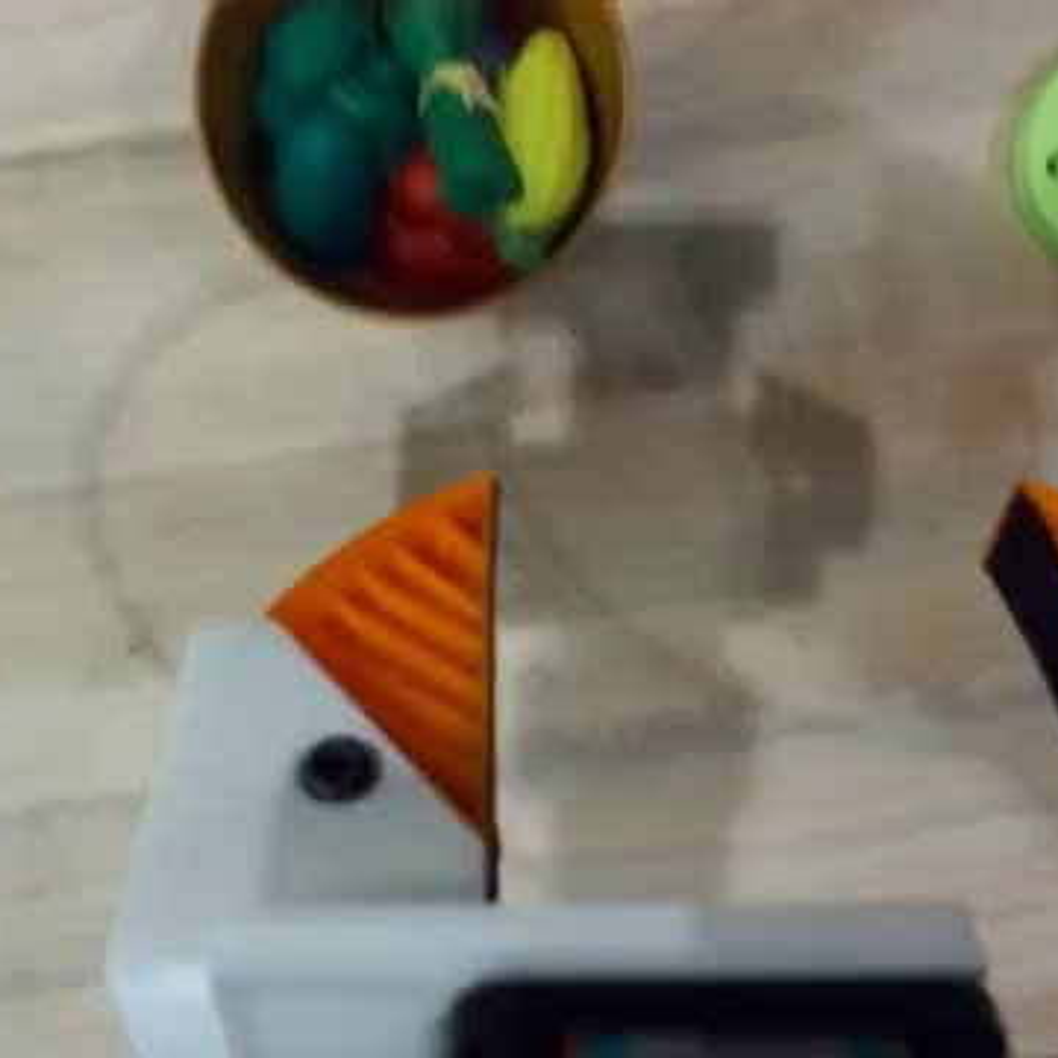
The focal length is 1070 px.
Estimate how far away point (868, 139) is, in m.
0.449
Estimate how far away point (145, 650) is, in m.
0.457
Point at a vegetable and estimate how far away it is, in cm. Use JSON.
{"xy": [545, 98], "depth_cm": 35.9}
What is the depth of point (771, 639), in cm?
44.8
